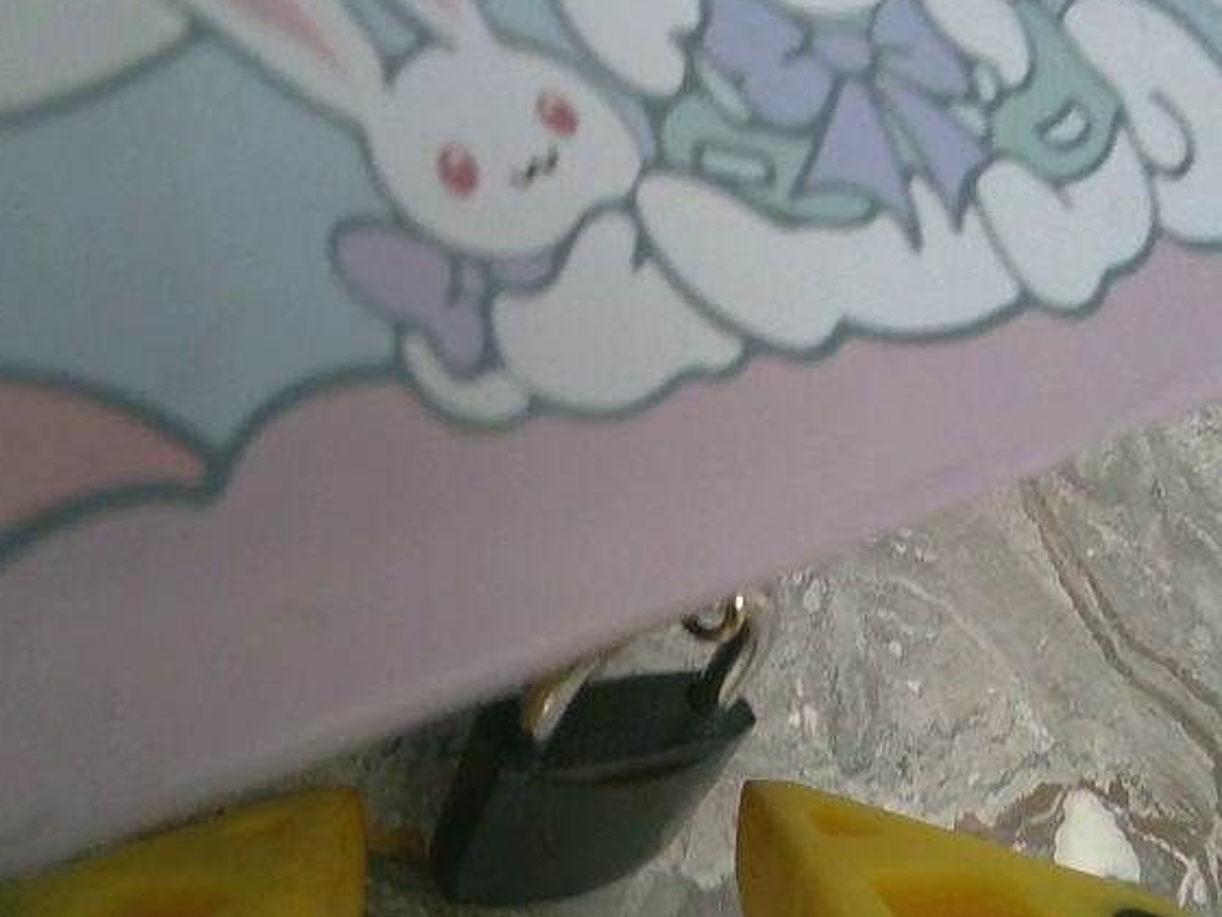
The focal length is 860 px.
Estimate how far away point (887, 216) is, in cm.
5.0
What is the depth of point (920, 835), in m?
0.076
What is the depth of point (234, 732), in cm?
3.2
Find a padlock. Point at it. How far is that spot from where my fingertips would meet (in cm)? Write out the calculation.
Where the fingertips would meet: at (547, 832), depth ≈ 9.3 cm
Padlock: at (591, 783), depth ≈ 8.7 cm
Ahead = object depth - fingertip depth = 8.7 - 9.3 = -0.6 cm
Right of the fingertips ≈ 0.4 cm
Down from the fingertips ≈ -0.7 cm
Distance = sqrt(ahead^2 + right^2 + down^2) = sqrt((-0.6)^2 + 0.4^2 + (-0.7)^2) = 1.0 cm
